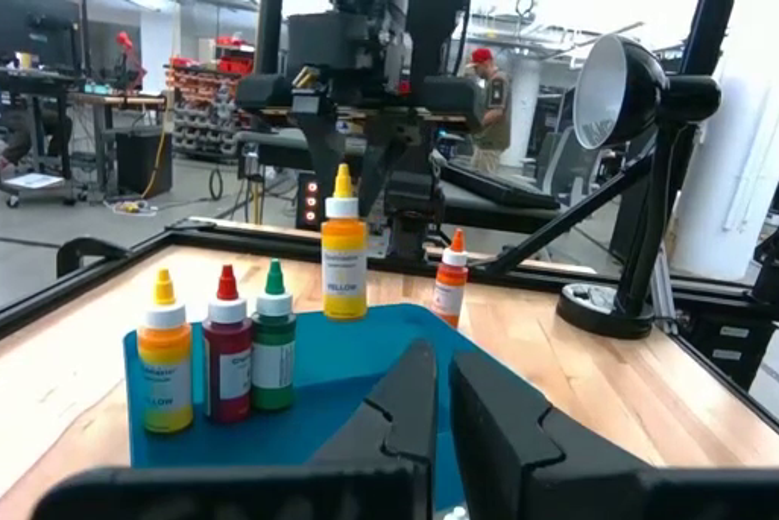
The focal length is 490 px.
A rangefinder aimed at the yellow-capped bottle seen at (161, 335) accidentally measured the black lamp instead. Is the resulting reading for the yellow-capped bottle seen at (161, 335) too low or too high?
too high
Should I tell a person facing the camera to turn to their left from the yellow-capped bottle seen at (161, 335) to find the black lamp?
yes
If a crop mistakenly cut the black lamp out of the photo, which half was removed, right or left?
right
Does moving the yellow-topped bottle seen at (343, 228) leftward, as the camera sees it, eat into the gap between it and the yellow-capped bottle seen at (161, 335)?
yes
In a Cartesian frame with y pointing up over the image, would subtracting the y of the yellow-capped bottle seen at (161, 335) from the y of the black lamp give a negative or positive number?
positive
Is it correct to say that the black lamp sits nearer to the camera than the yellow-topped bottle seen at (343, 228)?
no
